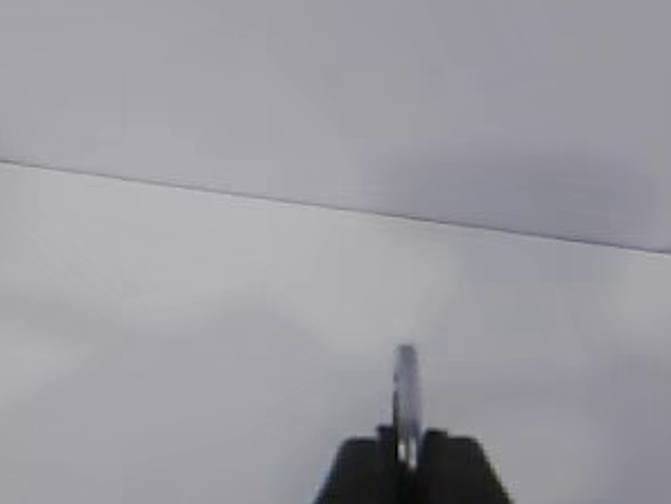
Input: What is the distance between the camera and point (387, 19), in millimeters? A rough figure will do. Just the number.
Output: 353
Input: Measured from the camera, is point (428, 457) farther than point (93, 319)? (yes/no)
Output: no
Input: Point (218, 1): less than 160 mm from camera? (yes/no)
Output: no
